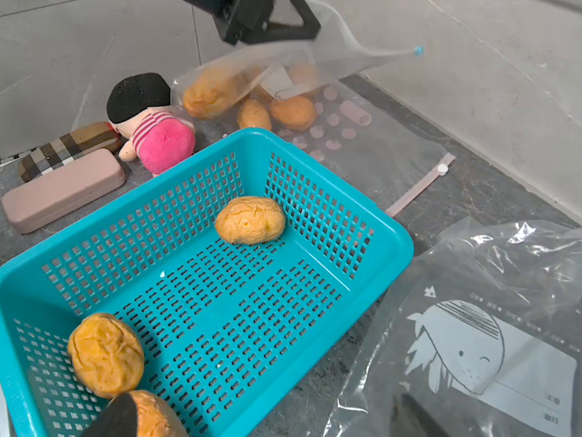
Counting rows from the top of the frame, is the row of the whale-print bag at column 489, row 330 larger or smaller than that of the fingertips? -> The row number is smaller for the whale-print bag at column 489, row 330.
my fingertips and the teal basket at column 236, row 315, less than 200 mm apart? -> No.
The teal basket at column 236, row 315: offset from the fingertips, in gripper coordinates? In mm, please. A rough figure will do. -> In the tool frame, the offset from the fingertips to the teal basket at column 236, row 315 is 41 mm to the left, 205 mm down and 258 mm forward.
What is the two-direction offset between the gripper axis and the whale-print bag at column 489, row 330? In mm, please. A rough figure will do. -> You'd move 209 mm to the right and 162 mm down.
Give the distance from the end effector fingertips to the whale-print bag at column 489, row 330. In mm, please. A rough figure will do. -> I'd put it at 328 mm.
